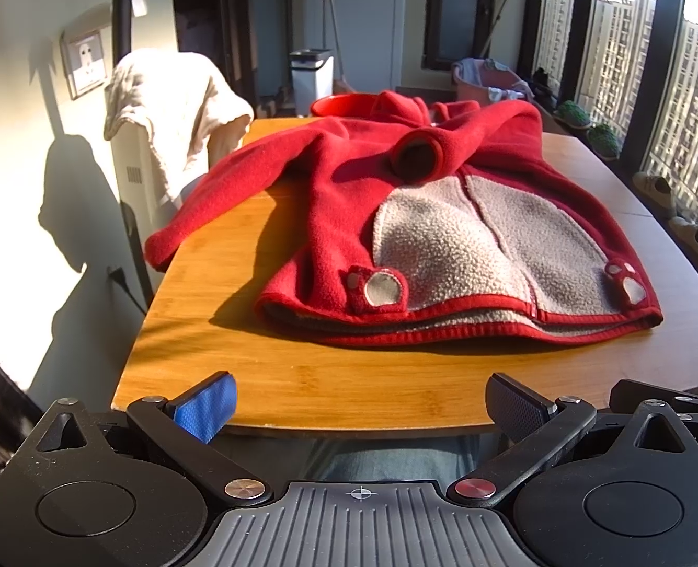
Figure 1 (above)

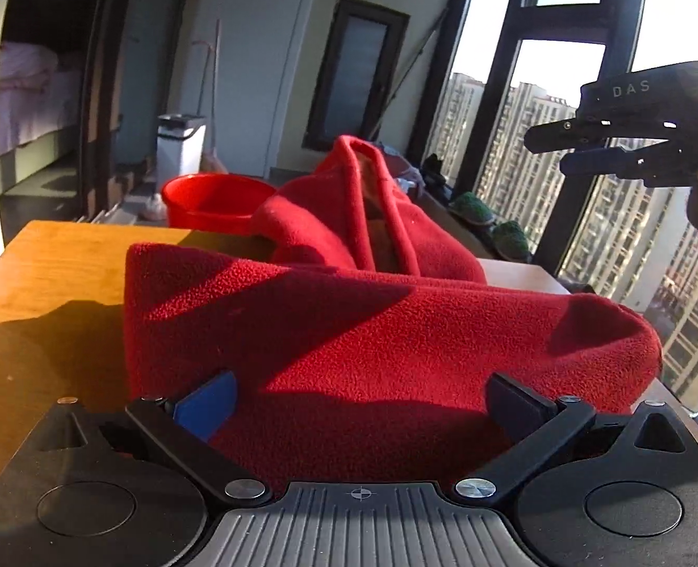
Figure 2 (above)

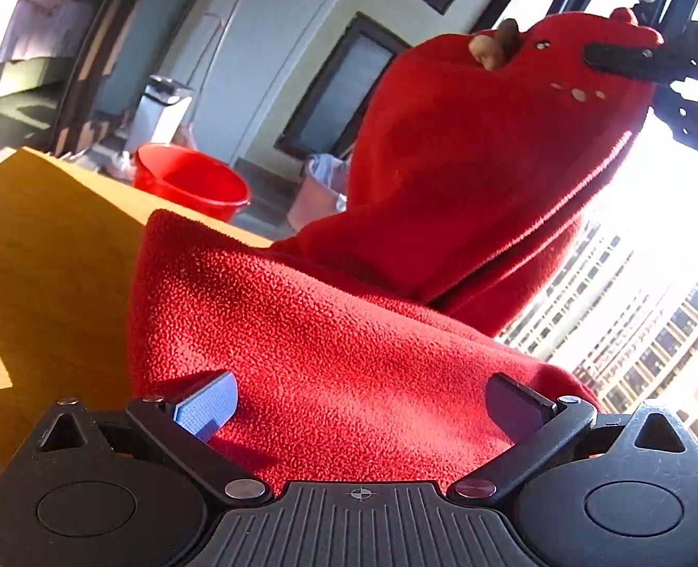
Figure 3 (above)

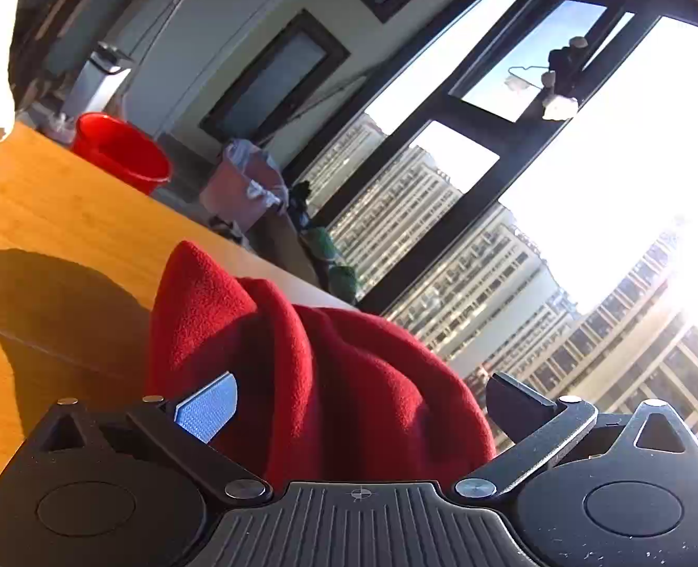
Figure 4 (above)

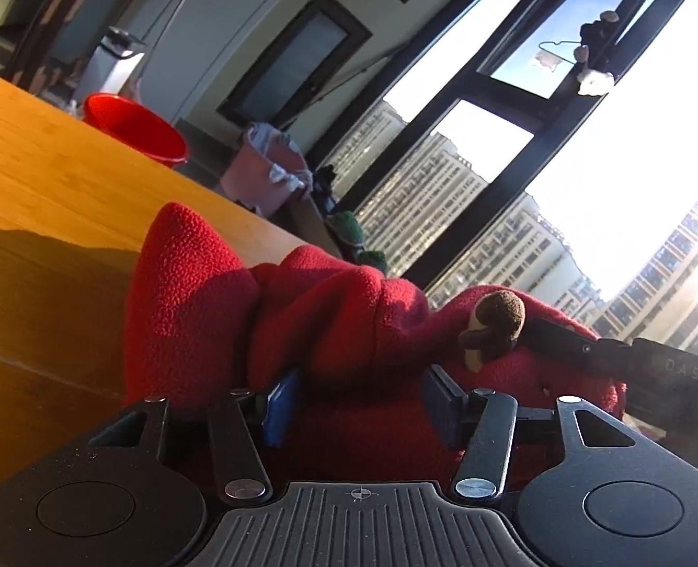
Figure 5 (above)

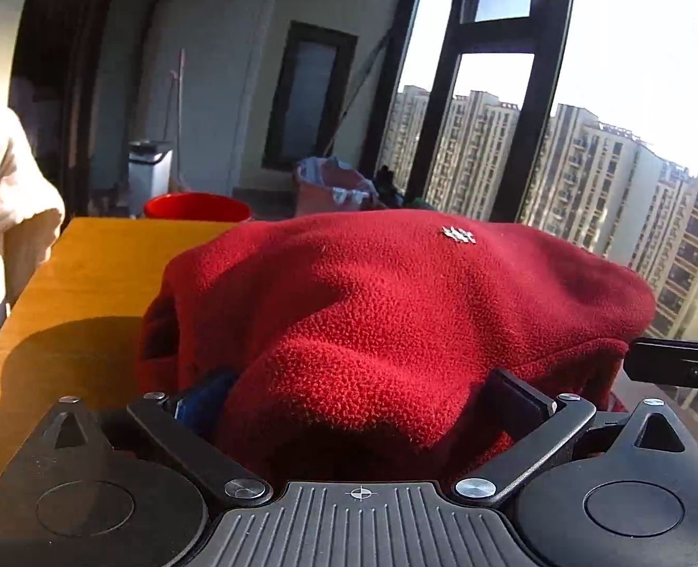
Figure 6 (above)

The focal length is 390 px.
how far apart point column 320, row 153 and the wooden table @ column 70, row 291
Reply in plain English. In the real scene, point column 320, row 153 and the wooden table @ column 70, row 291 are separated by 2.414 metres, point to point.
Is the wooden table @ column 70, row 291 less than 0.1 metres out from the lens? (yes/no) No
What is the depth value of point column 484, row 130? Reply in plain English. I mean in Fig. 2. The depth of point column 484, row 130 is 1.656 metres.
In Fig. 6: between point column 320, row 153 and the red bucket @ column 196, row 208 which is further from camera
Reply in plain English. Comparing the red bucket @ column 196, row 208 and point column 320, row 153, the more distant object is point column 320, row 153.
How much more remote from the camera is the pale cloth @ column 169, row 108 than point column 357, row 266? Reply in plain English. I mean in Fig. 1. The front-to-back separation from point column 357, row 266 back to the pale cloth @ column 169, row 108 is 0.103 metres.
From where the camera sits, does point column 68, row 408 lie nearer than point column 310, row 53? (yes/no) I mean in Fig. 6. Yes
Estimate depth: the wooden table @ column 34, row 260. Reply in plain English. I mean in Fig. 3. In camera coordinates, the wooden table @ column 34, row 260 has a depth of 0.173 metres.
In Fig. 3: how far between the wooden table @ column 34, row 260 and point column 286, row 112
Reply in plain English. Going straight from the wooden table @ column 34, row 260 to point column 286, row 112 covers 2.284 metres.
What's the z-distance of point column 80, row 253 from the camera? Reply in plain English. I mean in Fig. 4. Point column 80, row 253 has a depth from the camera of 0.267 metres.
